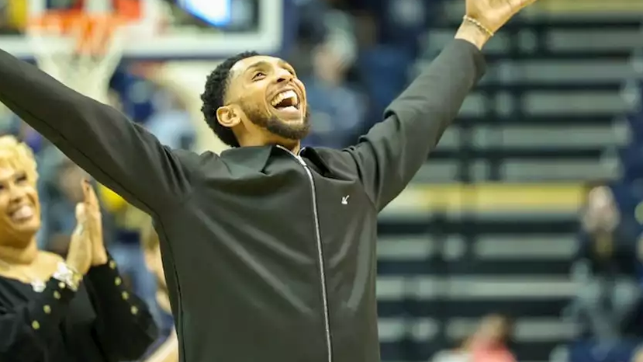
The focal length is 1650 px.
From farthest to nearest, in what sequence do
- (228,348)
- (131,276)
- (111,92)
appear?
(111,92)
(131,276)
(228,348)

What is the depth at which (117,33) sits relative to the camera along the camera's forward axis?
37.6 feet

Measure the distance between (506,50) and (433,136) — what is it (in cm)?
1119

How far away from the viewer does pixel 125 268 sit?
11.2 meters

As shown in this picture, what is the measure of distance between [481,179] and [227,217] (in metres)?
10.7

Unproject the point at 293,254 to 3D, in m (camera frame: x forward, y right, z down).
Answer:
(4.12, -0.07, 0.18)

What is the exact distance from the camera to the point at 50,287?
5088mm

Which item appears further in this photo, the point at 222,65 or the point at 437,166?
the point at 437,166

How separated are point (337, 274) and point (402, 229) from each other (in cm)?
1035

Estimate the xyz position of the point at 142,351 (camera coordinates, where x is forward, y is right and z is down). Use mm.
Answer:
(5138, -558, 531)

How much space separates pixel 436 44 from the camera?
15.8 metres

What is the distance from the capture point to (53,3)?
39.2 feet

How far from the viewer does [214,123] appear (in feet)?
14.9

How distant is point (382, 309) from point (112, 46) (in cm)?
376

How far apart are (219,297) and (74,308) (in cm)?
122

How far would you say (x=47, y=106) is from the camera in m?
3.96

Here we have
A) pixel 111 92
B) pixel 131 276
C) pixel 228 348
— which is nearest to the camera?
pixel 228 348

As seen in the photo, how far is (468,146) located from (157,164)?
10784 millimetres

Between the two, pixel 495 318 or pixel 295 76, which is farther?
pixel 495 318

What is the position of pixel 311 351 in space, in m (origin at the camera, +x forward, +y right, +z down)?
(4.05, -0.02, 0.42)

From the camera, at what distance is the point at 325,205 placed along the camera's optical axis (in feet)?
13.8

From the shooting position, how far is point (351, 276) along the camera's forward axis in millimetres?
4179
